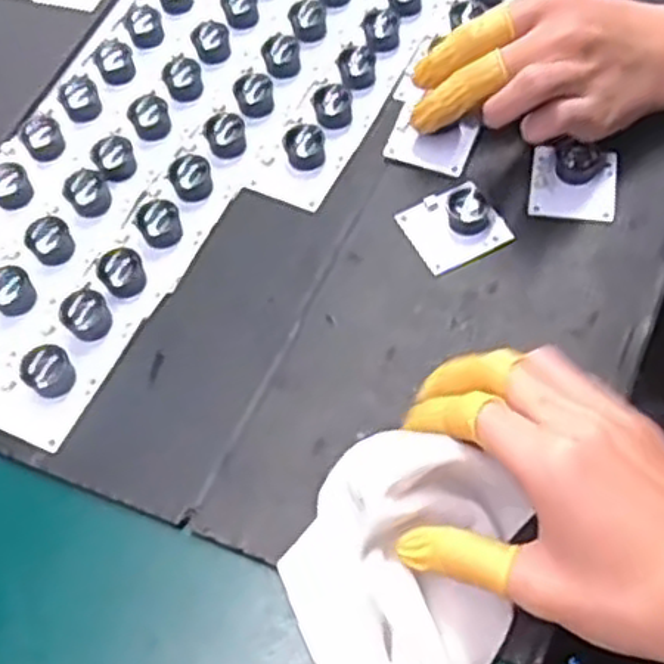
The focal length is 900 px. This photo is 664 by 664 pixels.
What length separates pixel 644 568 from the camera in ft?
0.977

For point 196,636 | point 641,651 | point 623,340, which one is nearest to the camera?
point 641,651

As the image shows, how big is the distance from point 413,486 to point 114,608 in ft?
0.468

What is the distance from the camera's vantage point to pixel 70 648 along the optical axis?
37.8 centimetres

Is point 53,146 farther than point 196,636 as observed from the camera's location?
Yes

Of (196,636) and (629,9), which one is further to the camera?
(629,9)

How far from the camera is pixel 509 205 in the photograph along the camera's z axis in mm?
473

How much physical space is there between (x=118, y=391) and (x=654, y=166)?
0.302 meters

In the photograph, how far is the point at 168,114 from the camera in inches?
20.71

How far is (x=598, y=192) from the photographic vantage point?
18.50 inches

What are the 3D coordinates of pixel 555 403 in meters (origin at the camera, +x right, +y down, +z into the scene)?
(0.085, 0.027, 0.336)

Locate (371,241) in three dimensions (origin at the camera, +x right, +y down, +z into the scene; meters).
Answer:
(0.021, -0.047, 0.472)

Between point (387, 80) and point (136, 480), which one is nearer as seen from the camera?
point (136, 480)

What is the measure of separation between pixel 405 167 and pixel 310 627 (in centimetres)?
25.1

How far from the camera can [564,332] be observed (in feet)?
1.427

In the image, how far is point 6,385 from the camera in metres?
0.441

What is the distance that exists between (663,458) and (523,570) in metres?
0.067

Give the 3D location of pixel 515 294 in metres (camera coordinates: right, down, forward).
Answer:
(0.092, -0.019, 0.447)

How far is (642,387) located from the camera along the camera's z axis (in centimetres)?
97.1

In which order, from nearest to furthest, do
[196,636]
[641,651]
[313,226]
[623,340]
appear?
1. [641,651]
2. [196,636]
3. [623,340]
4. [313,226]

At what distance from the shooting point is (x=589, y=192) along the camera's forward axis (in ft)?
1.543

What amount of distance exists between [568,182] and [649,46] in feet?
0.257

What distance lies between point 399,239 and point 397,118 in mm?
80
